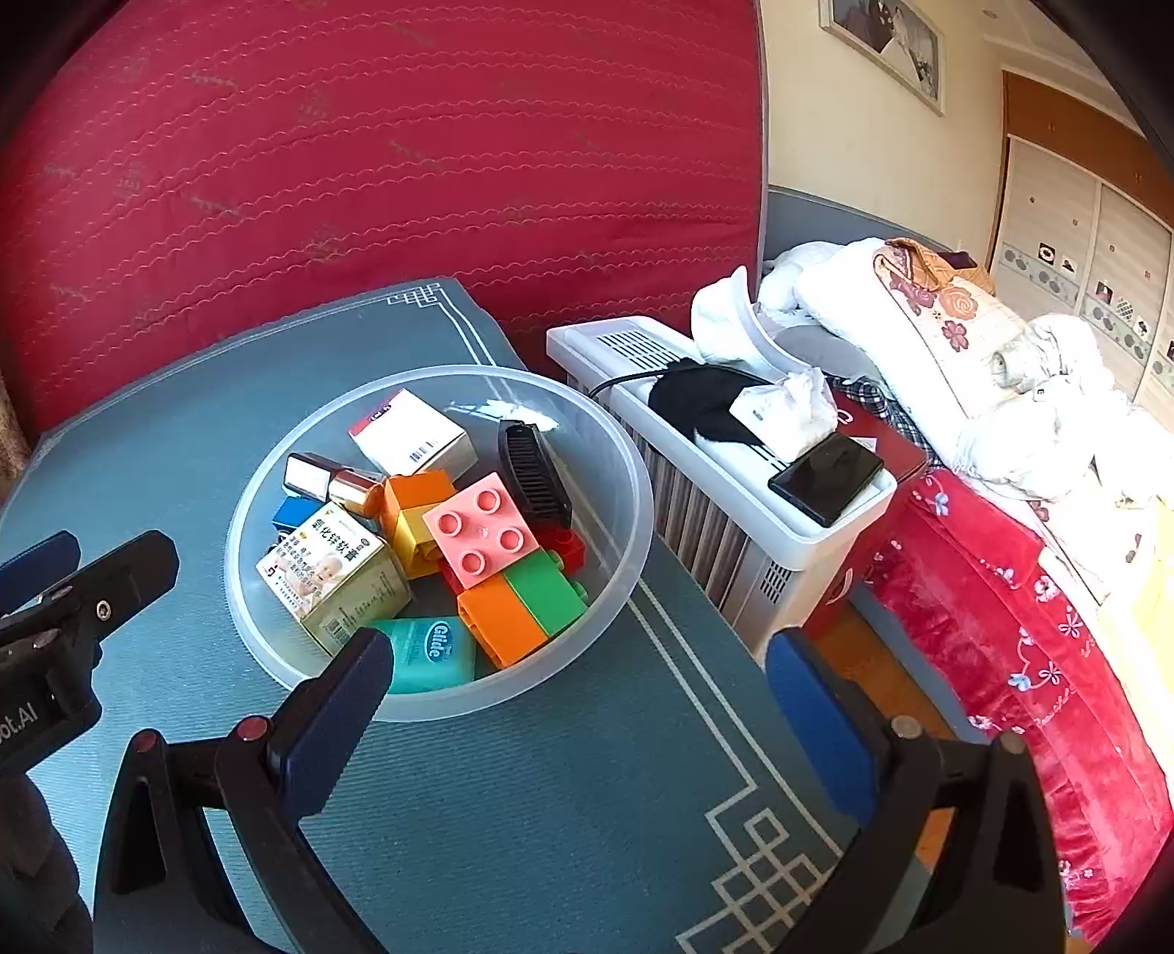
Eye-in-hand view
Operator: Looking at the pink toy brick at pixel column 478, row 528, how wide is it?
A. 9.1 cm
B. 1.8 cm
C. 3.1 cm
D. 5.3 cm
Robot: C
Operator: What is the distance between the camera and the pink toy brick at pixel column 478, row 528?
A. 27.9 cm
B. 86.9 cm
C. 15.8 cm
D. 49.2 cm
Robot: C
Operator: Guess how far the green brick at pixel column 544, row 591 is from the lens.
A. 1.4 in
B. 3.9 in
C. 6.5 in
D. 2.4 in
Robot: C
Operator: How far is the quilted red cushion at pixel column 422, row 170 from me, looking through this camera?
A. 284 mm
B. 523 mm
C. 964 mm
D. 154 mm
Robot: B
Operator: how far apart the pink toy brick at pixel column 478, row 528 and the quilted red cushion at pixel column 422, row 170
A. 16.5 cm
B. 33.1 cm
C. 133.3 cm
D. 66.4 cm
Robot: D
